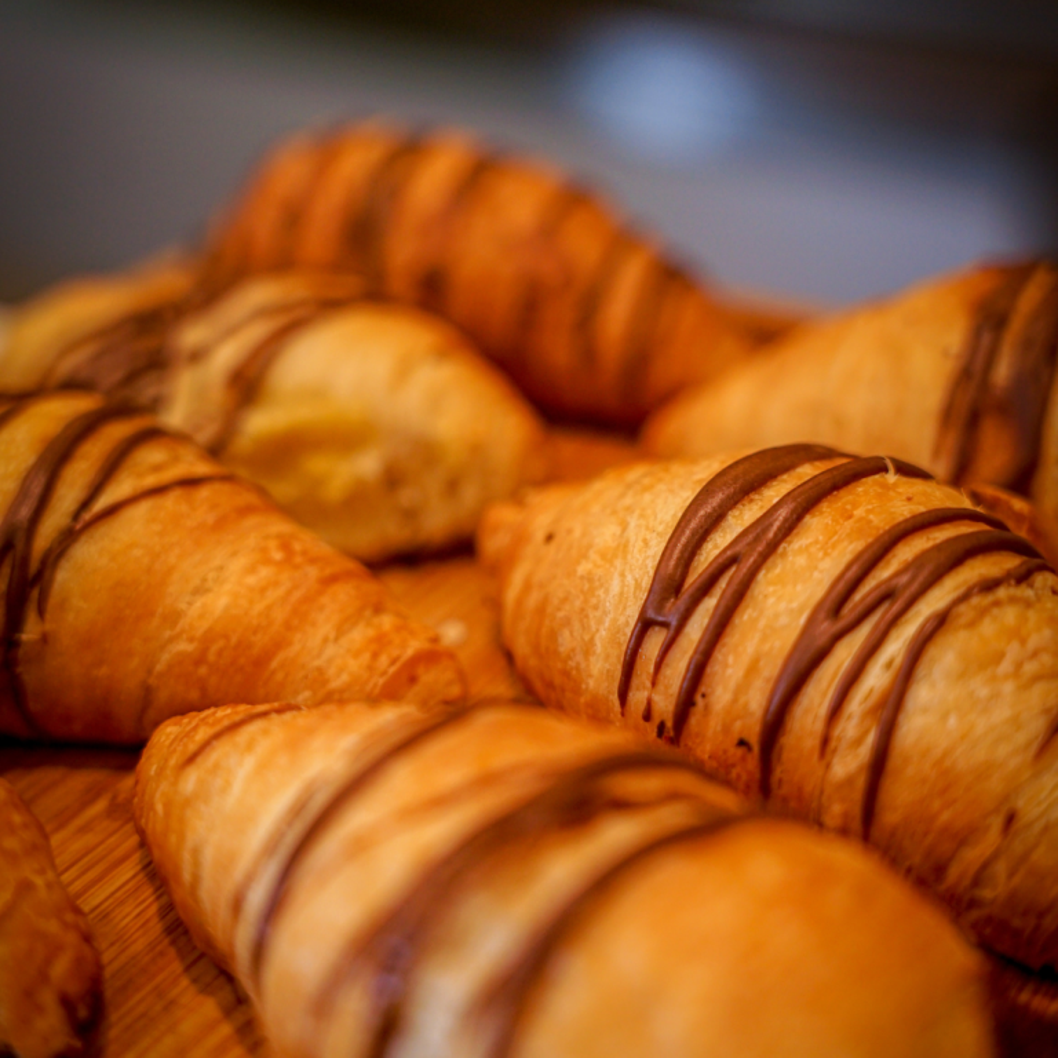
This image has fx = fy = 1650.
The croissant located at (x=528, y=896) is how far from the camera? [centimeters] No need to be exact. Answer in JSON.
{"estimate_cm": 19}
